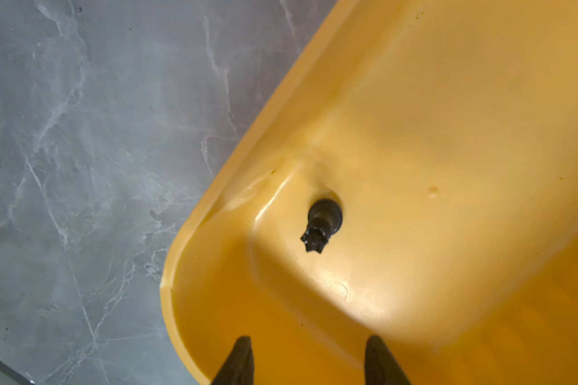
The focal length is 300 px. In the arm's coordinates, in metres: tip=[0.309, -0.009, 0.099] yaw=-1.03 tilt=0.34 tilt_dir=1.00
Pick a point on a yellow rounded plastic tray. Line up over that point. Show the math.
Yellow rounded plastic tray: pixel (510, 100)
Going straight down, the gripper lands at: (329, 250)
Offset right in the picture: about 0.088 m
Offset up in the picture: about 0.078 m
Picture right, in the arm's axes = (cos(yaw), sin(yaw)) = (cos(-1.03), sin(-1.03)) = (0.515, -0.857)
Picture up, in the arm's axes = (-sin(yaw), cos(yaw)) = (0.857, 0.515)
Move = offset right * picture right + offset up * picture up = 0.088 * (0.515, -0.857) + 0.078 * (0.857, 0.515) = (0.112, -0.035) m
New position = tip + move = (0.309, -0.009) + (0.112, -0.035) = (0.421, -0.044) m
Length of the move = sqrt(0.112^2 + (-0.035)^2) = 0.117 m
Lined up already (within 0.02 m)? 0.117 >= 0.02, so no
